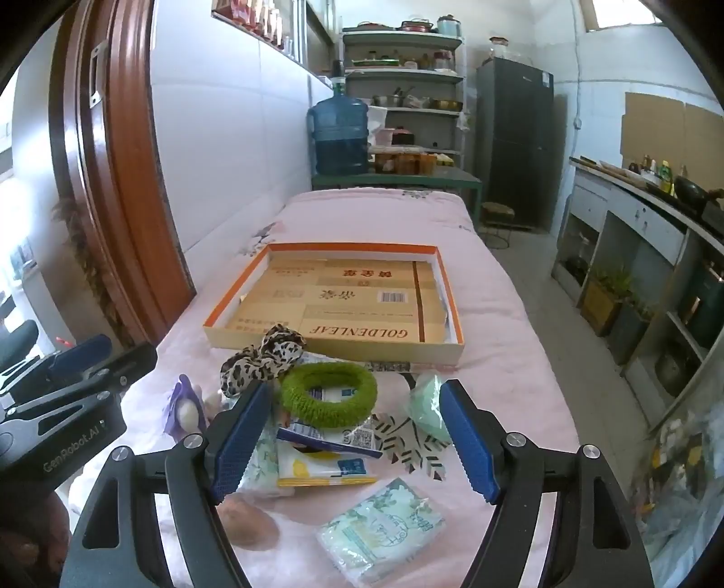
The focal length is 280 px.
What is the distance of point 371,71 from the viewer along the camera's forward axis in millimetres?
1599

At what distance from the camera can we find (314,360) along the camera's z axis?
0.789 ft

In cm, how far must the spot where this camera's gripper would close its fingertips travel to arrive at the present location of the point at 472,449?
6.6

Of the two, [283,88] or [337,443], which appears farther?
[283,88]

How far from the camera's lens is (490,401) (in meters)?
0.244

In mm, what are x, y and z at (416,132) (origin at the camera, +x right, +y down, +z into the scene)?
(519, -1547, 2053)

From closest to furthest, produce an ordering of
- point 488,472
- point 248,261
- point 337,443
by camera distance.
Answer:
point 488,472 → point 337,443 → point 248,261

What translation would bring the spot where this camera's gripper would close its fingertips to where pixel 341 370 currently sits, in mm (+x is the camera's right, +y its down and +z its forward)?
(-14, 15, 103)

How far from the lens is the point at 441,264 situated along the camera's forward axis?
1.307ft

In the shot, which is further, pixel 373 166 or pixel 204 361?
pixel 373 166

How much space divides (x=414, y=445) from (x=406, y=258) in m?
0.317

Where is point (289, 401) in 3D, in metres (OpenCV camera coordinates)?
(-0.047, 0.064, 0.182)

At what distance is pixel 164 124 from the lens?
281 millimetres

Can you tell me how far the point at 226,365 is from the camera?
22.2 cm

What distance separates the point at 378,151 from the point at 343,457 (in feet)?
4.281

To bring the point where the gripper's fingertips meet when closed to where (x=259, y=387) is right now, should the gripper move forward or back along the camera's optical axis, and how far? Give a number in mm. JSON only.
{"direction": "back", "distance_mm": 26}

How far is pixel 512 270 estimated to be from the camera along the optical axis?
1.522 metres

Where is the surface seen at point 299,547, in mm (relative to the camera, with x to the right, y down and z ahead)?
(-41, 171, 144)

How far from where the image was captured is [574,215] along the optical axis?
1.135 metres

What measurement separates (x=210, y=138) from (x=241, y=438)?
563 millimetres

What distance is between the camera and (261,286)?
0.418m

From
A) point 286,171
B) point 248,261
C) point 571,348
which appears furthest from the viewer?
point 571,348

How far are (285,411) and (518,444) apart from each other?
16.8 cm

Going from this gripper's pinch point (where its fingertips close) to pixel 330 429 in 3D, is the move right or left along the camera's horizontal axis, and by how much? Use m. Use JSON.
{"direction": "left", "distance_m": 0.020}

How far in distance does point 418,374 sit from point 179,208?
1.429ft

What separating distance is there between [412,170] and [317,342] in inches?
45.61

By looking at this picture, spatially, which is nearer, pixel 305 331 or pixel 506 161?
pixel 305 331
